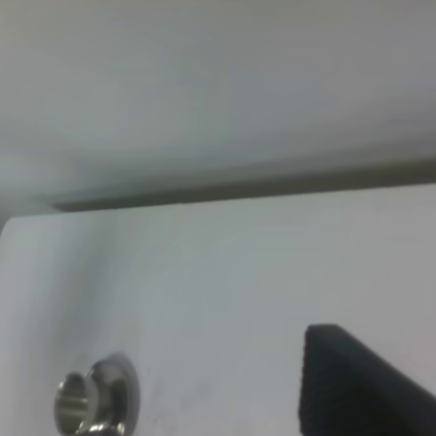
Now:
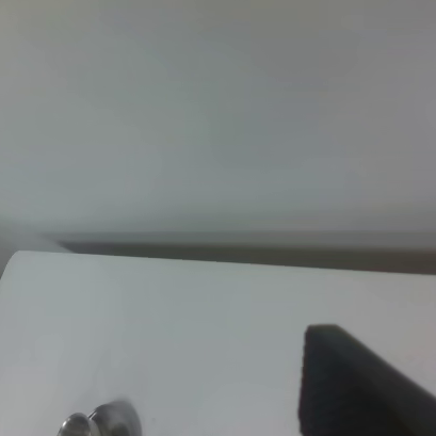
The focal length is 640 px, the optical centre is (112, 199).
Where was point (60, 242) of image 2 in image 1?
[53, 205]
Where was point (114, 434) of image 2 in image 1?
[113, 389]
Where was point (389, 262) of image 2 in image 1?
[379, 184]
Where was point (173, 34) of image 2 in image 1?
out of view
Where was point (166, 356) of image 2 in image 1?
[158, 306]
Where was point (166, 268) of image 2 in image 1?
[152, 217]
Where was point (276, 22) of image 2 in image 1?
out of view
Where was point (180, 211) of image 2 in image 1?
[159, 157]
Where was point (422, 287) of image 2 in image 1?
[403, 203]
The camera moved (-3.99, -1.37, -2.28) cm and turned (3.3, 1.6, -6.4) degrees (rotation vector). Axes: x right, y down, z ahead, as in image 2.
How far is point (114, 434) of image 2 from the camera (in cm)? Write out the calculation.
In image 1: (113, 389)
Lens distortion: small
Without the rotation = (113, 389) rotated by (-3.3, -1.6, 6.4) degrees = (71, 428)
Shift in x = 71 - 114 = -43 px
Pixels from centre = 71 - 112 = -41 px
Depth = (focal length · move right - pixels from centre · move ahead) / shift = (640 · (-3.99) - (-41) · (-2.28)) / (-43) = (-2553.6 - 93.48) / (-43) = -2647.08 / (-43) = 61.6 cm
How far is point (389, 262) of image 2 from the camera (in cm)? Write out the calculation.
In image 1: (379, 184)
Lens distortion: small
Without the rotation = (379, 184) rotated by (-3.3, -1.6, 6.4) degrees = (357, 249)
Shift in x = 357 - 389 = -32 px
Pixels from centre = 357 - 112 = 245 px
Depth = (focal length · move right - pixels from centre · move ahead) / shift = (640 · (-3.99) - 245 · (-2.28)) / (-32) = (-2553.6 - (-558.6)) / (-32) = -1995 / (-32) = 62.3 cm
